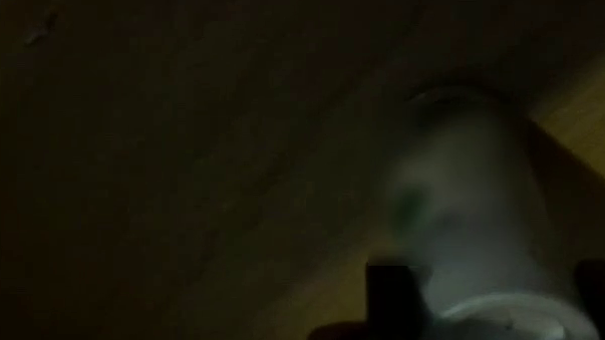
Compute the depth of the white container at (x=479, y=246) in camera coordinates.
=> 14.9 cm
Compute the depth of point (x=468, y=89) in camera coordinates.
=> 21.8 cm
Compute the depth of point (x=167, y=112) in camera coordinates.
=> 24.0 cm
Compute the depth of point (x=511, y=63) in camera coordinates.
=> 21.2 cm
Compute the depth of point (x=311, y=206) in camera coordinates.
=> 24.8 cm
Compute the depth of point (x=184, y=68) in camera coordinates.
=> 23.0 cm
